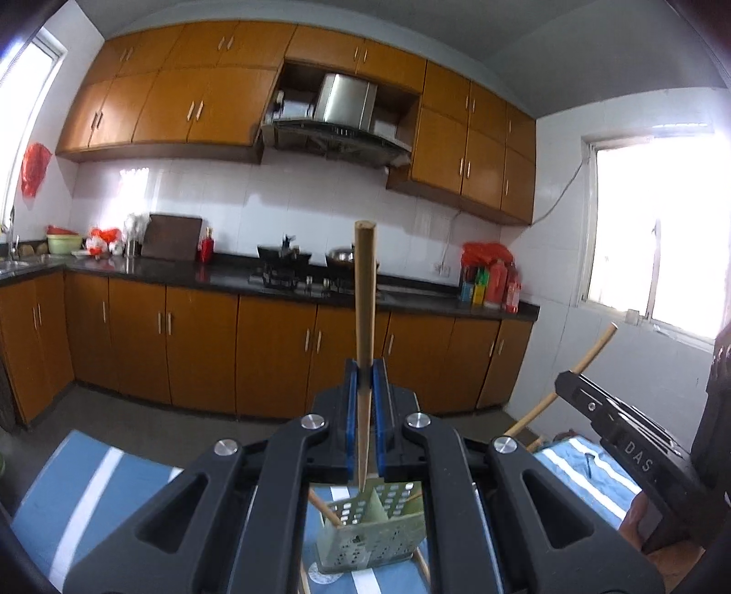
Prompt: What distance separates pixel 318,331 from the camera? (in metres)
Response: 1.342

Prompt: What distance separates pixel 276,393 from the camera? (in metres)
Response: 1.350

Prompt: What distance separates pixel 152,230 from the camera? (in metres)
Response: 1.402

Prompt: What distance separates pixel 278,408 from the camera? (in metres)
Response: 1.369

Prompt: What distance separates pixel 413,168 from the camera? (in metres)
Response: 1.522

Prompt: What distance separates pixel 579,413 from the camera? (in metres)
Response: 1.283

